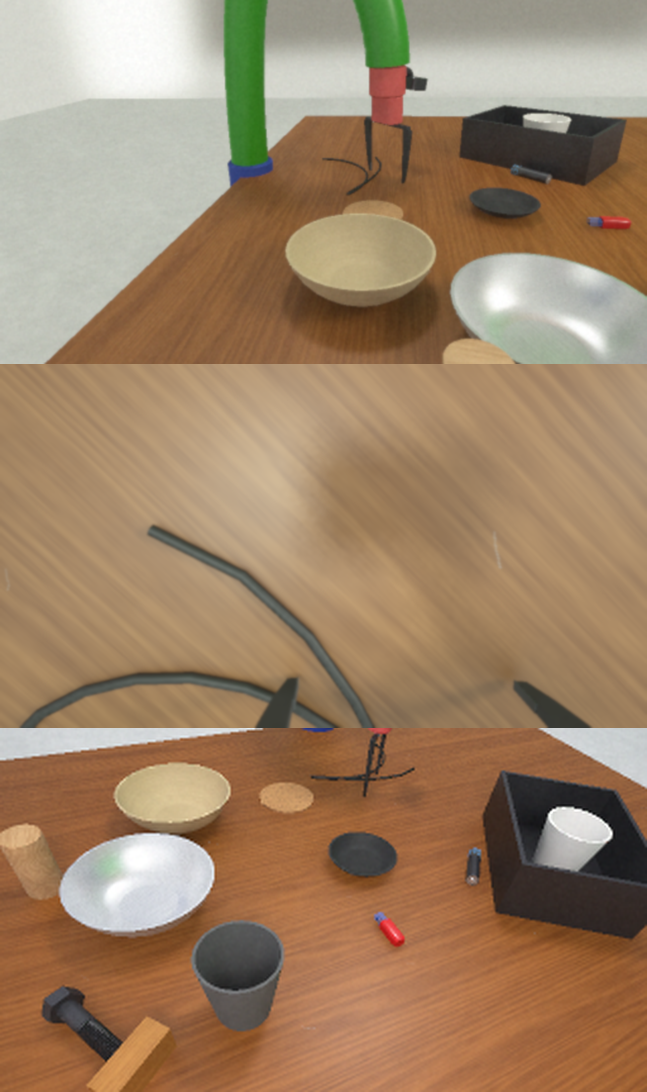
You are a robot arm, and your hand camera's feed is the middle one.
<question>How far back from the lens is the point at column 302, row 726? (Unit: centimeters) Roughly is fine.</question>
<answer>16 cm.</answer>
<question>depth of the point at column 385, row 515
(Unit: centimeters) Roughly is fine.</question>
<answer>15 cm.</answer>
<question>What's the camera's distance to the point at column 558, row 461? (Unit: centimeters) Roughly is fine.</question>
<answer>14 cm.</answer>
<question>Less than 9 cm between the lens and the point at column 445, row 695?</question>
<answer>No.</answer>
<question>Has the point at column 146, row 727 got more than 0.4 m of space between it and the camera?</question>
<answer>No.</answer>
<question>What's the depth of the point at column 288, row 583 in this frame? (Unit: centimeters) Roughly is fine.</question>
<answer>15 cm.</answer>
